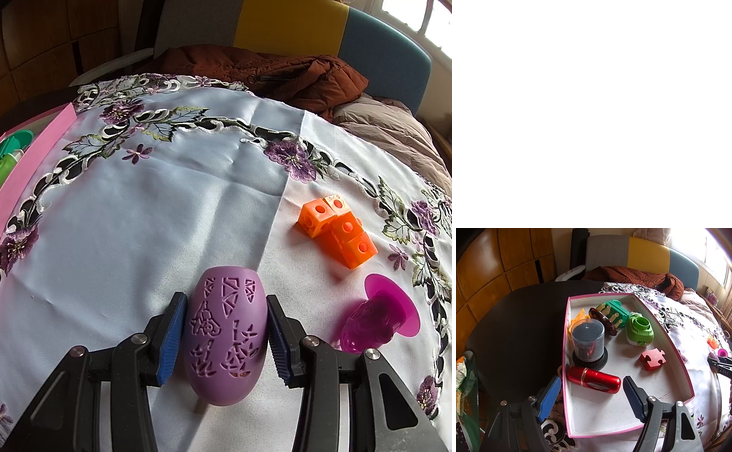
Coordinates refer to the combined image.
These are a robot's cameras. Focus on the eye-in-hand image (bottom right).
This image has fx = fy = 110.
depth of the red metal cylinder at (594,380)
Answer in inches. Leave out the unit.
5.1
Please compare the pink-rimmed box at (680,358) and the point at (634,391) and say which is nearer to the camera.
point at (634,391)
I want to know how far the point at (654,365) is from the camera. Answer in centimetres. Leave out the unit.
14.6
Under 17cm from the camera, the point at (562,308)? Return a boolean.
False
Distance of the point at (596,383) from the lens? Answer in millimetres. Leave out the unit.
129
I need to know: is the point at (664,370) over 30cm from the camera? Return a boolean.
False
